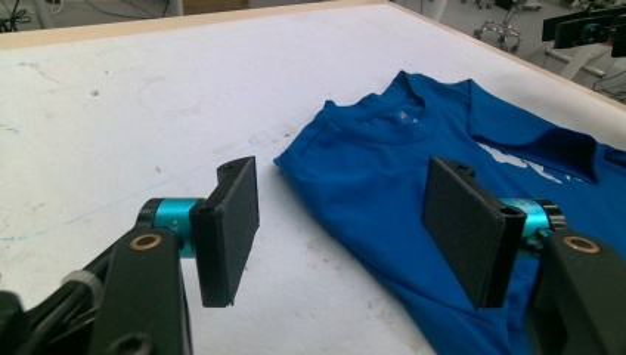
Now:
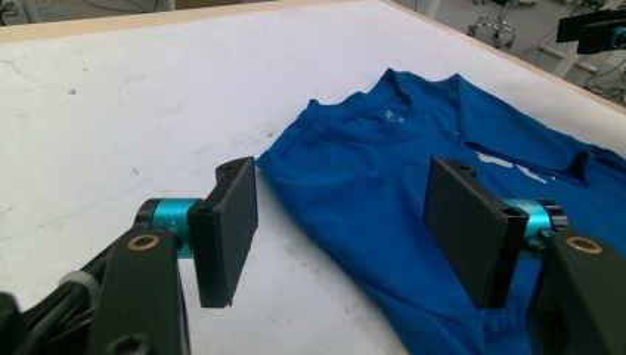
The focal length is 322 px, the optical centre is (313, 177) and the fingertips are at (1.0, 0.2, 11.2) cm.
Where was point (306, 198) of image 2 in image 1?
[326, 196]
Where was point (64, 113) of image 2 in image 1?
[88, 113]
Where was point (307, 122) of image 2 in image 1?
[324, 122]
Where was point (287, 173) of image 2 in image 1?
[307, 172]
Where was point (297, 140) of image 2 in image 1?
[315, 140]
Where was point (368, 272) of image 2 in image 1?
[389, 268]
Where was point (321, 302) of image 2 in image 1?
[344, 297]
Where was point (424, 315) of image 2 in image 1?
[447, 310]
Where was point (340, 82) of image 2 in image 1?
[353, 83]
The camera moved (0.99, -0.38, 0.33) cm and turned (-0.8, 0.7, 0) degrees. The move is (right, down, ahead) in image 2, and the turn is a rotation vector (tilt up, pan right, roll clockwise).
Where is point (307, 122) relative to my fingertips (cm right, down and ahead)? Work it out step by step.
In image 1: (324, 122)
Lens distortion: small
With the camera's turn undone = (324, 122) rotated by (0.8, -0.7, 0) degrees = (320, 117)
Shift in x = 320 - 307 = 13 px
Pixels from centre = 320 - 313 = 7 px
Depth = (focal length * move right - pixels from centre * move ahead) / shift = (322 * 0.99 - 7 * 0.33) / 13 = (318.78 - 2.31) / 13 = 316.47 / 13 = 24.3 cm
Right of the camera = (x - centre x) * depth / focal length = (307 - 313) * 24.3 / 322 = -0.5 cm
Down from the camera = (y - centre y) * depth / focal length = (122 - 177) * 24.3 / 322 = -4.2 cm
Offset = (right, down, depth) - fingertips = (-0.5, -4.2, 24.3) - (1.0, 0.2, 11.2) = (-1.5, -4.4, 13.1) cm
Between the fingers? no
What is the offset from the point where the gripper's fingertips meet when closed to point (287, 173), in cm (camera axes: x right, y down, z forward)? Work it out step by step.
In image 1: (307, 172)
Lens distortion: small
With the camera's turn undone = (307, 172) rotated by (0.8, -0.7, 0) degrees = (303, 167)
Shift in x = 303 - 287 = 16 px
Pixels from centre = 303 - 313 = -10 px
Depth = (focal length * move right - pixels from centre * move ahead) / shift = (322 * 0.99 - (-10) * 0.33) / 16 = (318.78 - (-3.3)) / 16 = 322.08 / 16 = 20.1 cm
Right of the camera = (x - centre x) * depth / focal length = (287 - 313) * 20.1 / 322 = -1.6 cm
Down from the camera = (y - centre y) * depth / focal length = (173 - 177) * 20.1 / 322 = -0.2 cm
Offset = (right, down, depth) - fingertips = (-1.6, -0.2, 20.1) - (1.0, 0.2, 11.2) = (-2.6, -0.4, 8.9) cm
Between the fingers? no
